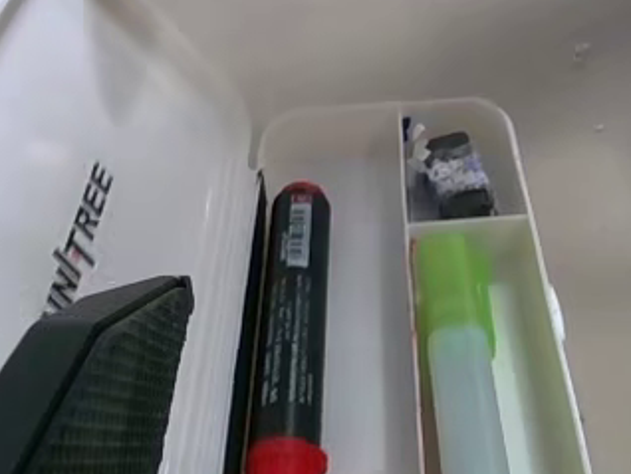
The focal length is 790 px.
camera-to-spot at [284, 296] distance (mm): 215
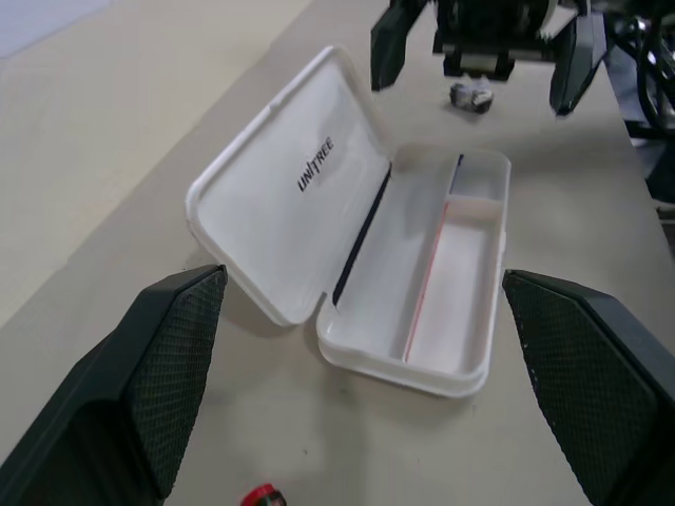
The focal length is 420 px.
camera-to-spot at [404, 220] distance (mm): 273
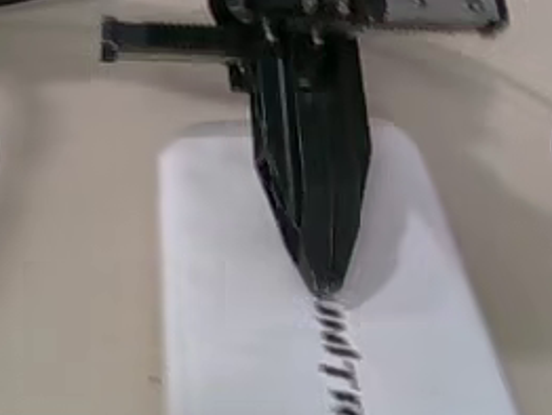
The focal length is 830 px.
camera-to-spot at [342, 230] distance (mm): 247
